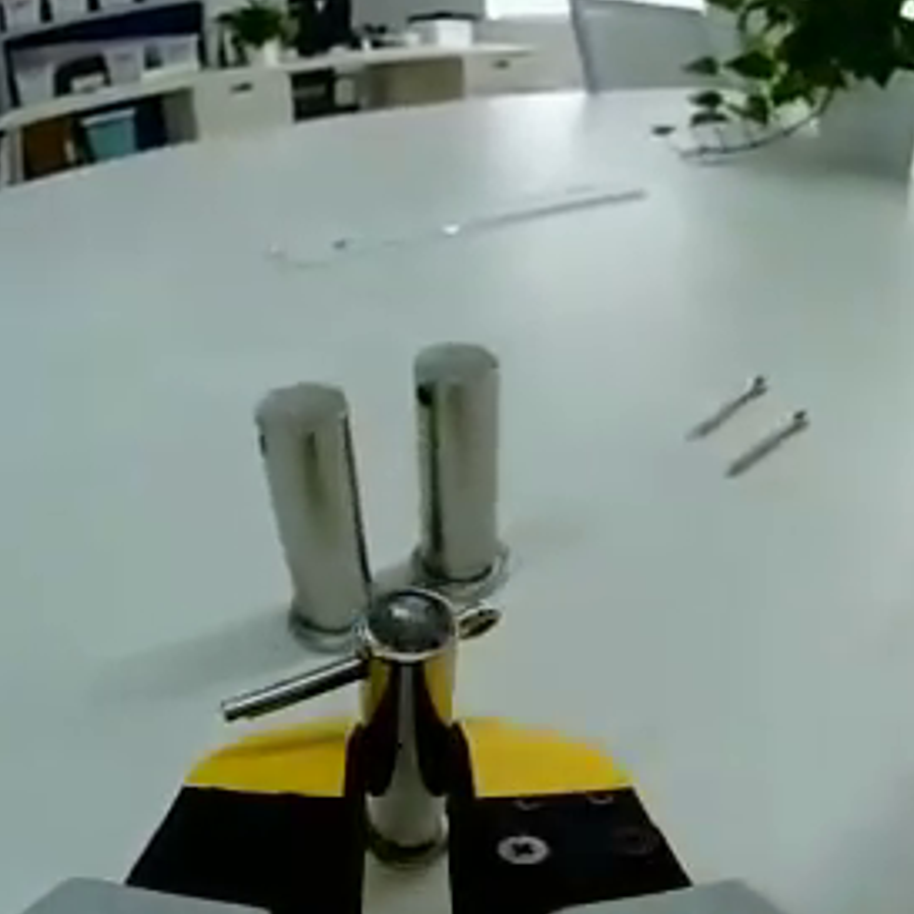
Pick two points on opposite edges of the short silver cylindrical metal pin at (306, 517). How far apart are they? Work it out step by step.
Actual size ≈ 1.9 cm
Opposite edges: (276, 522), (359, 511)
Size in pixels = √((359 − 276)² + (522 − 511)²) = 84 px
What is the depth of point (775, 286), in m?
0.357
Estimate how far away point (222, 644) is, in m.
0.173
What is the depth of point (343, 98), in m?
3.882
